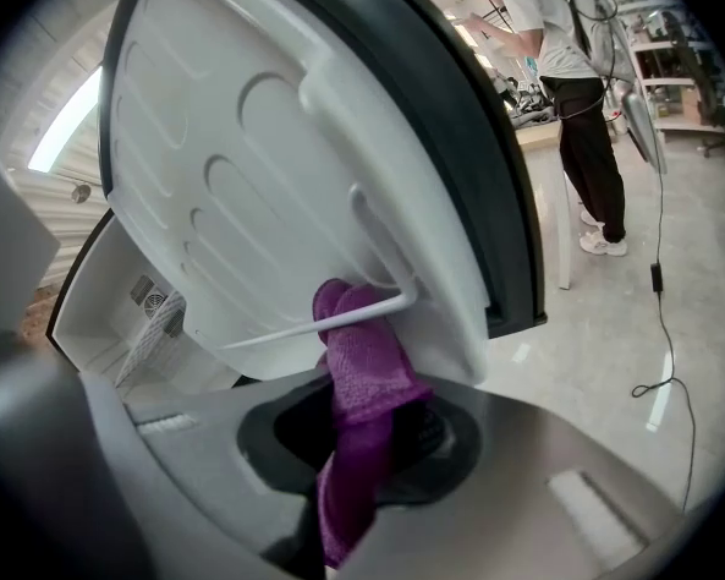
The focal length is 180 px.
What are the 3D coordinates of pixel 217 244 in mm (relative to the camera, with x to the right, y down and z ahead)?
(-134, -41, 142)

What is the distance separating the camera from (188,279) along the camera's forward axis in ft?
0.630

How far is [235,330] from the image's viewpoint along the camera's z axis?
0.733ft

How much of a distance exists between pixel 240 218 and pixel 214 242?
0.052m

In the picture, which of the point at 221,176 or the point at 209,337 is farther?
the point at 209,337

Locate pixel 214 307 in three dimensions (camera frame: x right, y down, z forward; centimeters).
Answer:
(-19.9, 2.6, 21.1)

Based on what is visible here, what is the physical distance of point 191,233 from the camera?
13.9cm

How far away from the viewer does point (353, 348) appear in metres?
0.091

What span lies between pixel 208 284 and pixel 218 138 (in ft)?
0.580

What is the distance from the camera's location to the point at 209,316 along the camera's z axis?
0.208 metres

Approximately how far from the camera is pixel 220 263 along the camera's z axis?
159 millimetres

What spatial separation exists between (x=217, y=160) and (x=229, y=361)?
24.5 cm

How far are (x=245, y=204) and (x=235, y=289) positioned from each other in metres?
0.111

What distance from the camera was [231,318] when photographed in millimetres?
221

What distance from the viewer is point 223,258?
0.501 ft
